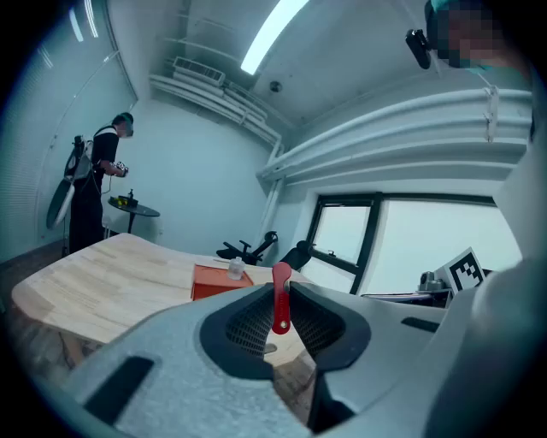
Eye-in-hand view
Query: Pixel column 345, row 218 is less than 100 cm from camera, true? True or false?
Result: false
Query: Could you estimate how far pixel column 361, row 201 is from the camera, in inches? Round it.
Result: 56
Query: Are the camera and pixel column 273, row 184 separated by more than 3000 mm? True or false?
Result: false
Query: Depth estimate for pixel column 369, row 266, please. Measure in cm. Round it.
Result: 114
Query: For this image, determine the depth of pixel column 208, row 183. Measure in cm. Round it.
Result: 210
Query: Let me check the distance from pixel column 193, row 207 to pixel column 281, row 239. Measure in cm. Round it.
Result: 160
